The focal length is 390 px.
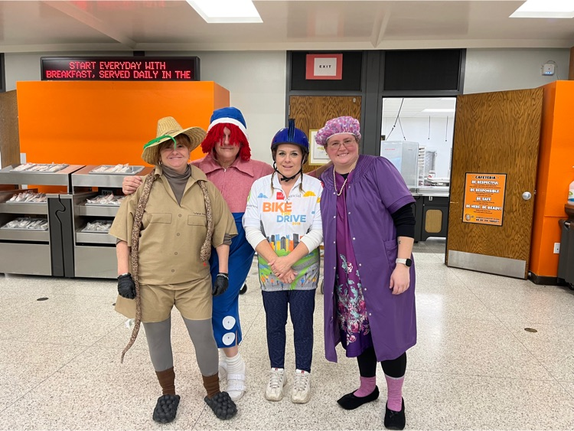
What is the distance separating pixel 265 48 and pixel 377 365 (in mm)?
4312

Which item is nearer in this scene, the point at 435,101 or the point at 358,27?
the point at 358,27

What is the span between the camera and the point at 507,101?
4.40m

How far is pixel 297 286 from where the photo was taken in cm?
190

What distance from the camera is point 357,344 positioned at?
1864 mm

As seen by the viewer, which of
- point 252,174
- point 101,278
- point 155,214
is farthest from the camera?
point 101,278

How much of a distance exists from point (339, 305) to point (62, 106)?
458 cm

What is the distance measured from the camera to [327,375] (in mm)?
2303

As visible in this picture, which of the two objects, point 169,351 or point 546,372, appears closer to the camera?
point 169,351

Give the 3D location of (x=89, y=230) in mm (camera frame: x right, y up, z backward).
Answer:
(-2096, -163, -4102)

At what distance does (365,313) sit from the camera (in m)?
1.82

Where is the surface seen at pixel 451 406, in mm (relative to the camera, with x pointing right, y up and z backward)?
(855, -987, -1998)

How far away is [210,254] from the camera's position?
1.80 metres

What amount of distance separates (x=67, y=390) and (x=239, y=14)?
4054 millimetres

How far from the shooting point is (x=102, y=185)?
4023 millimetres

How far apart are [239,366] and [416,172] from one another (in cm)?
580

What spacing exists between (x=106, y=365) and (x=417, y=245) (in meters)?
5.14

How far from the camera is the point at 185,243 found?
5.74 feet

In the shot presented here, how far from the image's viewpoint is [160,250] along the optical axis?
1.72 metres

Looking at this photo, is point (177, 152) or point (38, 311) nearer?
point (177, 152)

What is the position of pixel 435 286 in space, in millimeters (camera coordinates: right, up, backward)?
(1583, -757, -4102)

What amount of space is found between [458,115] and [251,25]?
9.08 feet

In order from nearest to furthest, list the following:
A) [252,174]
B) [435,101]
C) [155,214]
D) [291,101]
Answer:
1. [155,214]
2. [252,174]
3. [291,101]
4. [435,101]
